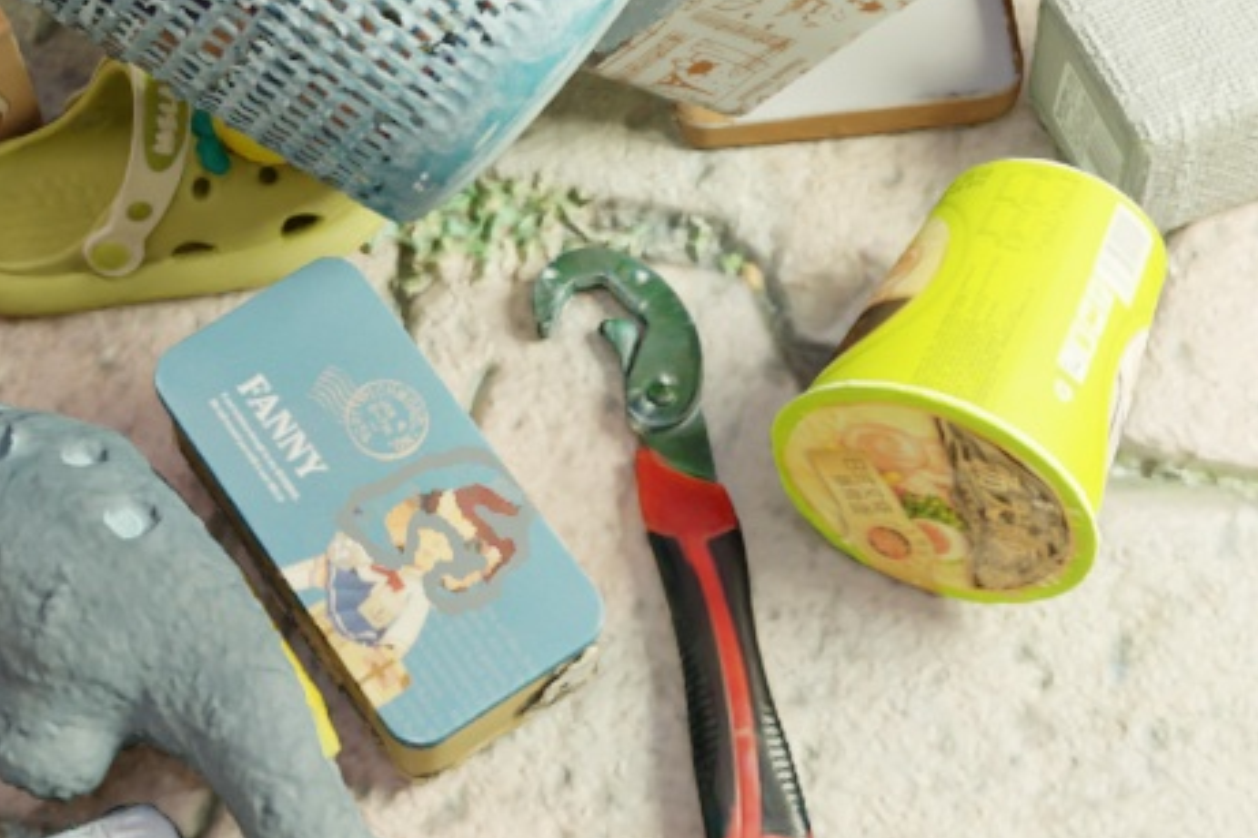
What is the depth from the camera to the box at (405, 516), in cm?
86.5
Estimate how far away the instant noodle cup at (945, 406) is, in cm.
84.5
